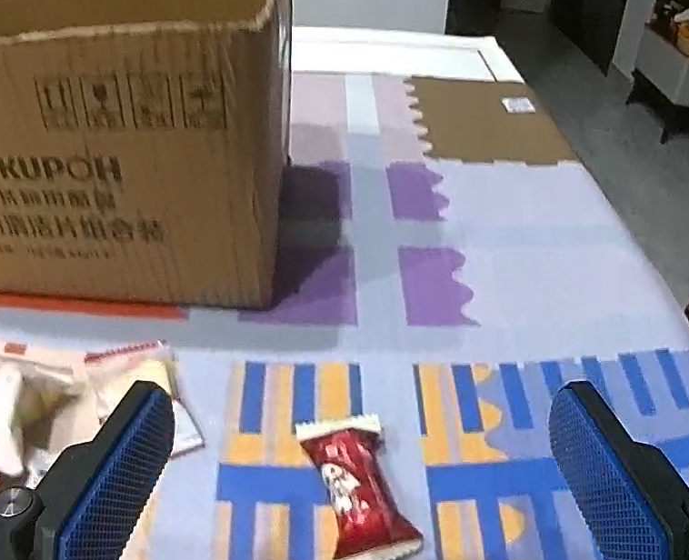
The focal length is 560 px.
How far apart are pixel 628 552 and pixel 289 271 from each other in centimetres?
25.6

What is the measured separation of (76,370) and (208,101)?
0.150 metres

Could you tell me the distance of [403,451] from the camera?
23.6 centimetres

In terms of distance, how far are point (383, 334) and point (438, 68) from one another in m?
0.369

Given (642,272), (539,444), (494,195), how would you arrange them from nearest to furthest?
(539,444), (642,272), (494,195)

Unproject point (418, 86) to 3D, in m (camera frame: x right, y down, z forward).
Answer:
(0.070, -0.182, 0.505)

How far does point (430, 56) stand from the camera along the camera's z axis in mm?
570

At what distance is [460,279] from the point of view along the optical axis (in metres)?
0.315

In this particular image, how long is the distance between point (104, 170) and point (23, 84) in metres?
0.053

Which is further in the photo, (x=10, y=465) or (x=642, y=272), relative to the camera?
(x=642, y=272)

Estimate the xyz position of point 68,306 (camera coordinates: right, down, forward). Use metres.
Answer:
(-0.152, 0.017, 0.284)

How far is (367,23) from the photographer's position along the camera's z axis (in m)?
1.335

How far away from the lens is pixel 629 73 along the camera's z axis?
2.234 meters

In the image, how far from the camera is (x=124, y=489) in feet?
0.293

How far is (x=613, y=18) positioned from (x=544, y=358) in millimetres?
2766

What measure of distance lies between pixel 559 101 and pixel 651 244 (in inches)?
37.19

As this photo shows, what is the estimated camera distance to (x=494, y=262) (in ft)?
1.070

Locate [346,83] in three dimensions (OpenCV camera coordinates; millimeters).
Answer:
(2, -184, 506)

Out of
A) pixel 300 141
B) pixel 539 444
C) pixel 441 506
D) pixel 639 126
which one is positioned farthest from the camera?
pixel 639 126

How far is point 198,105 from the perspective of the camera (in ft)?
0.668

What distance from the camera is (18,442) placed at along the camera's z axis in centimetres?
20.0

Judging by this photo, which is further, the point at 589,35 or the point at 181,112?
the point at 589,35

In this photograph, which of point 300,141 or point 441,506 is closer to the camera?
point 441,506
